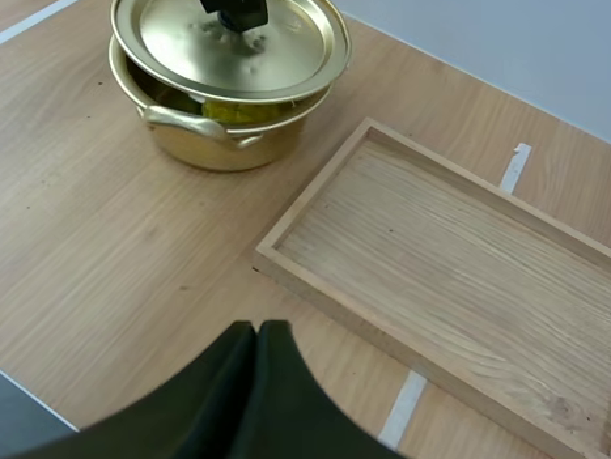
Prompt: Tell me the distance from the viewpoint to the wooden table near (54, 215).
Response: It's about 14.3 inches away.

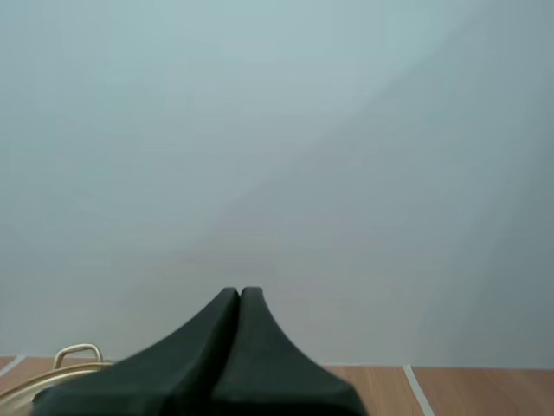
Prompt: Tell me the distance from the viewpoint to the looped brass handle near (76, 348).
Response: It's about 16.5 inches away.

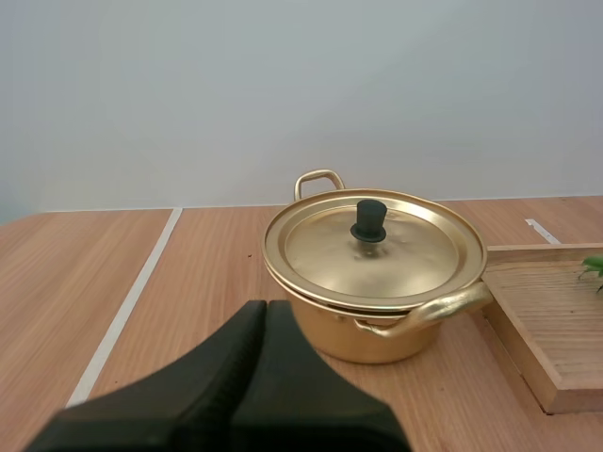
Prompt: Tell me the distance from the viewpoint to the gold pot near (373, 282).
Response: It's about 9.7 inches away.

